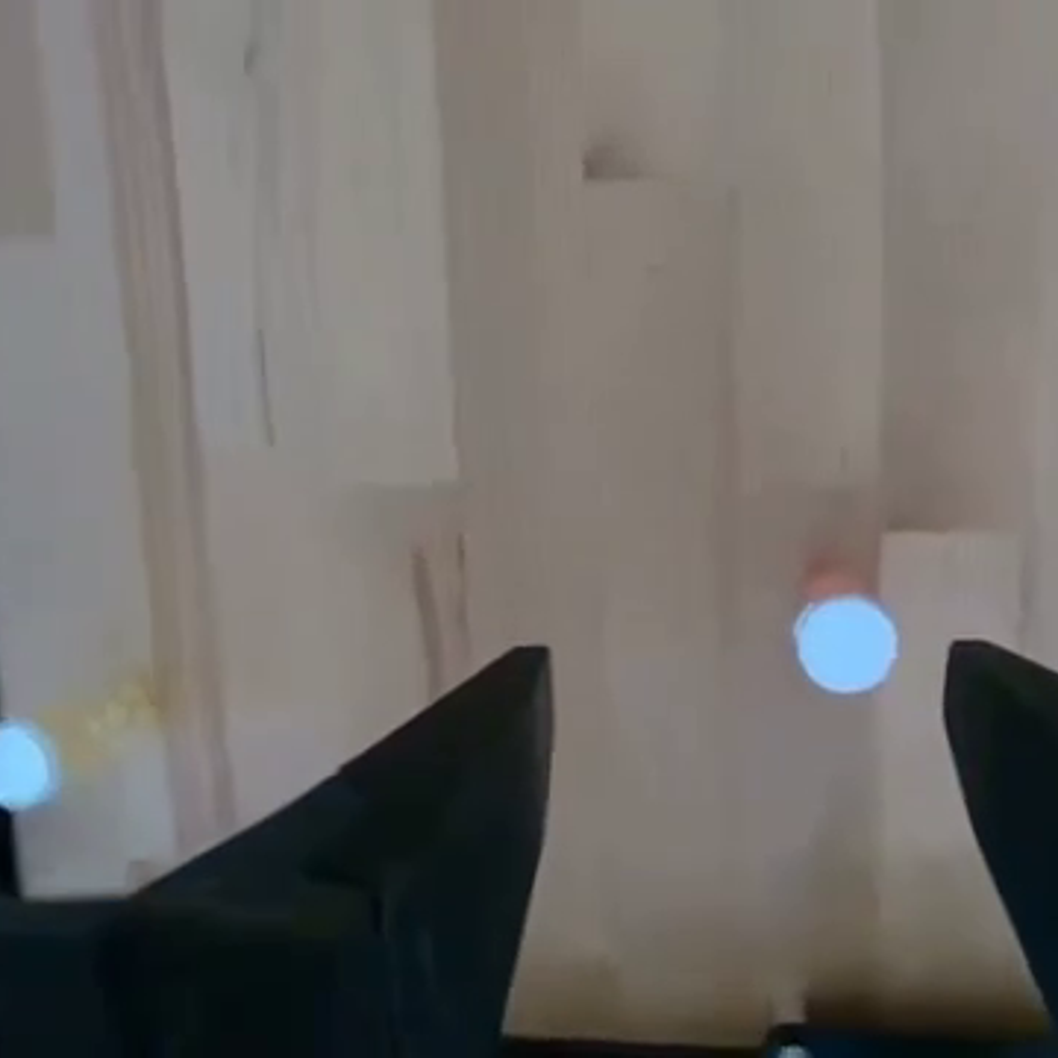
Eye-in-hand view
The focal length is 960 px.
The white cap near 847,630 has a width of 2.7 centimeters.
